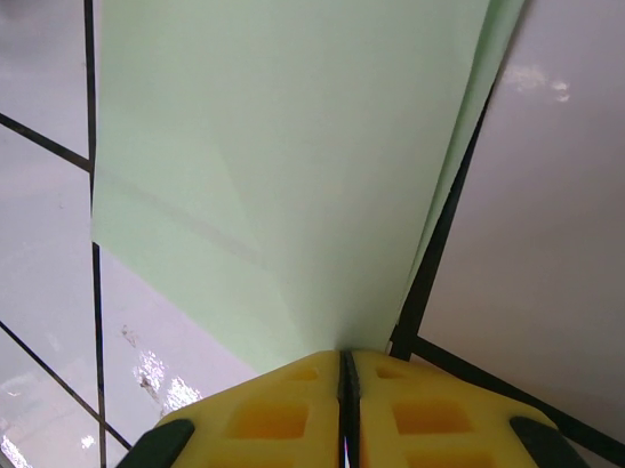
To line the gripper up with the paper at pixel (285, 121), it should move 0.01 metres to the left and 0.05 metres up.
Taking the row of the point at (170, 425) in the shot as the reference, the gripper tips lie above it.
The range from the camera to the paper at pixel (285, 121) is 0.09 metres.
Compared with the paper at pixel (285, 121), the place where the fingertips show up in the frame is lower.
